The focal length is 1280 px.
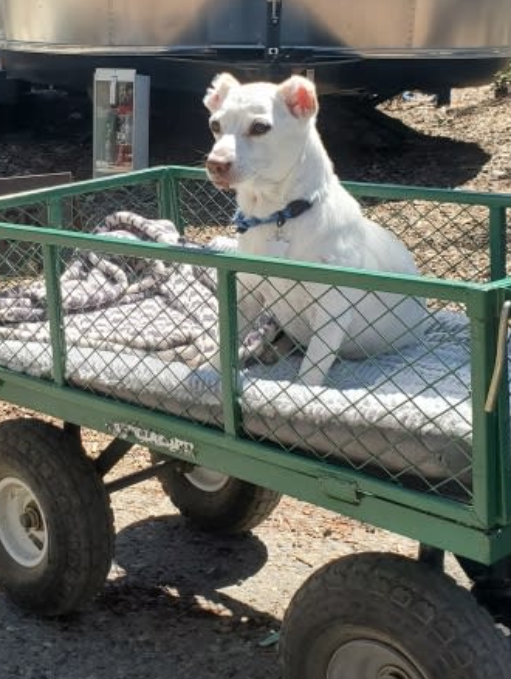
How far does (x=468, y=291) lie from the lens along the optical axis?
240cm

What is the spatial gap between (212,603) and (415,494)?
1367 millimetres

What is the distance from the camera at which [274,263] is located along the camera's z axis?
9.01 feet

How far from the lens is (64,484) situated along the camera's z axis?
344 cm

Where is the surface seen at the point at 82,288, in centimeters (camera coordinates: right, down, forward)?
(-49, -15, 360)

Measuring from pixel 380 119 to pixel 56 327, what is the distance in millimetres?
7697

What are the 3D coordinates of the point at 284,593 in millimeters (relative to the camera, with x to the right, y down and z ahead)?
(81, 755, 3866)

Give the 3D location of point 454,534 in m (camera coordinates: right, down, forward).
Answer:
(0.38, 0.37, 2.53)

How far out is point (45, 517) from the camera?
3474 mm

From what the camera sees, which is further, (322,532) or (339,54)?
(339,54)

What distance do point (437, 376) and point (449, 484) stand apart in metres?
0.56

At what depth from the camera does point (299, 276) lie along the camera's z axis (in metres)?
2.70

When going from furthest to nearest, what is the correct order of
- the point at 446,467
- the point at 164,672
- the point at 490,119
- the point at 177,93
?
the point at 490,119 > the point at 177,93 > the point at 164,672 > the point at 446,467

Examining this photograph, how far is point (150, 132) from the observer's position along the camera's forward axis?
10540 mm

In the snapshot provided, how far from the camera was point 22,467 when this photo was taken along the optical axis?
3.51 m

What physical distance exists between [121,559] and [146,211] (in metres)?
2.54

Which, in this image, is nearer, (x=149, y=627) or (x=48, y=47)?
(x=149, y=627)

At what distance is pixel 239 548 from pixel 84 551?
83 centimetres

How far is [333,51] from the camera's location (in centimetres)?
820

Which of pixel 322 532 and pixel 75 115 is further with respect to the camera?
pixel 75 115

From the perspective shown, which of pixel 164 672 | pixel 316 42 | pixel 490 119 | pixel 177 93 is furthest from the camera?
pixel 490 119

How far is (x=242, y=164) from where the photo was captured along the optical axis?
3.24 metres

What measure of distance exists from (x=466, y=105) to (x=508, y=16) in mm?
4365
